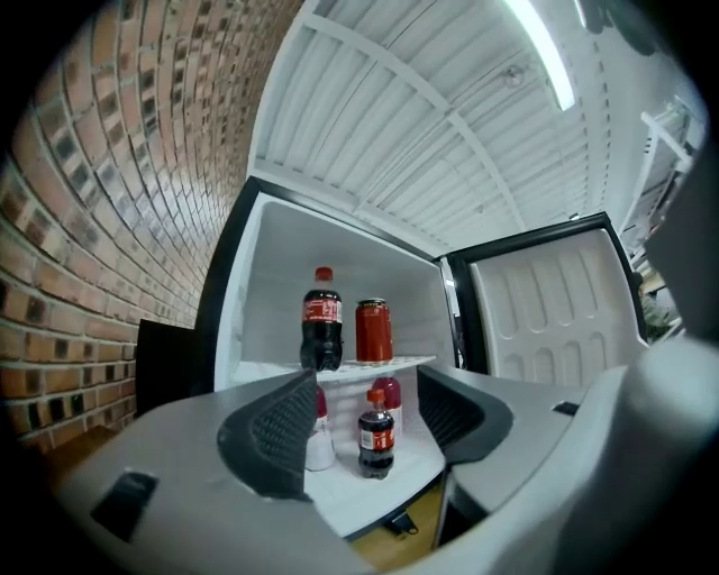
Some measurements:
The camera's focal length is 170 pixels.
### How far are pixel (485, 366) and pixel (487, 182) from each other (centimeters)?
241.4 cm

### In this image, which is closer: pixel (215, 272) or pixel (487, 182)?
pixel (215, 272)

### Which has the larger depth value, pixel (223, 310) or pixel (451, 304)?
pixel (451, 304)

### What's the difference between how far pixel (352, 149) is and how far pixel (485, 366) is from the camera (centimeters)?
111.9 cm

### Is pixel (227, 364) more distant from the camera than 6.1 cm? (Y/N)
Y

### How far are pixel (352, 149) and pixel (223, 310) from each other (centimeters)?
182.9 cm

